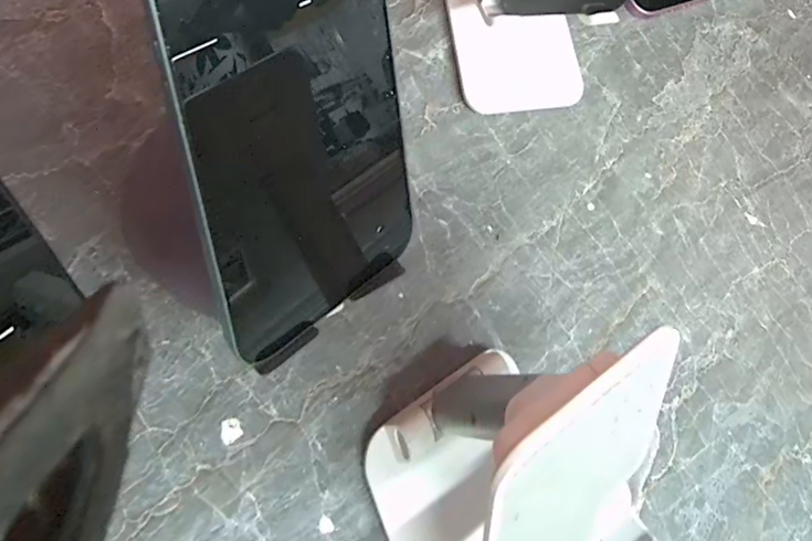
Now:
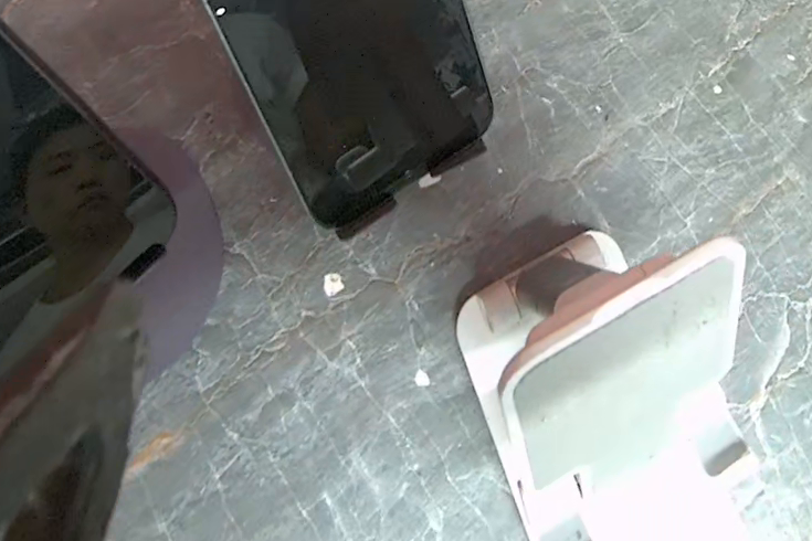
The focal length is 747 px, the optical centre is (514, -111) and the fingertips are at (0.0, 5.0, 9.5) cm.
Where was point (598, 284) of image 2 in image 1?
[552, 382]
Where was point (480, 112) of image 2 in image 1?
[401, 232]
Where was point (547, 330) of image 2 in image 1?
[524, 427]
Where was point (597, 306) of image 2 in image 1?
[572, 397]
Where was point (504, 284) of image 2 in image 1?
[416, 409]
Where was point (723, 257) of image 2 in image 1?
[667, 343]
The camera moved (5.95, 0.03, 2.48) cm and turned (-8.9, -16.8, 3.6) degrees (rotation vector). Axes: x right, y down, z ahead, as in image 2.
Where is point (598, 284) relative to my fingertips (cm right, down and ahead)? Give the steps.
In image 1: (552, 382)
Lens distortion: small
With the camera's turn undone = (552, 382) rotated by (8.9, 16.8, -3.6) degrees = (796, 244)
Shift in x = 796 - 598 = 198 px
Pixels from centre = 796 - 514 = 282 px
Depth = (focal length * move right - pixels from centre * move ahead) / shift = (747 * 5.95 - 282 * 2.48) / 198 = (4444.65 - 699.36) / 198 = 3745.29 / 198 = 18.9 cm
Right of the camera ≈ 2.1 cm
Down from the camera ≈ 9.4 cm
From the fingertips = (right, down, depth) - fingertips = (2.1, 9.4, 18.9) - (0.0, 5.0, 9.5) = (2.1, 4.4, 9.4) cm
If I closed now, would that point be between the fingertips? no
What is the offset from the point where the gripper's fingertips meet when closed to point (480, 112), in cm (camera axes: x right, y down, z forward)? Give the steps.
In image 1: (401, 232)
Lens distortion: small
With the camera's turn undone = (401, 232) rotated by (8.9, 16.8, -3.6) degrees = (639, 99)
Shift in x = 639 - 480 = 159 px
Pixels from centre = 639 - 514 = 125 px
Depth = (focal length * move right - pixels from centre * move ahead) / shift = (747 * 5.95 - 125 * 2.48) / 159 = (4444.65 - 310) / 159 = 4134.65 / 159 = 26.0 cm
Right of the camera ≈ -1.2 cm
Down from the camera ≈ 7.3 cm
From the fingertips = (right, down, depth) - fingertips = (-1.2, 7.3, 26.0) - (0.0, 5.0, 9.5) = (-1.2, 2.3, 16.5) cm
If I closed now, would that point be between the fingertips? no
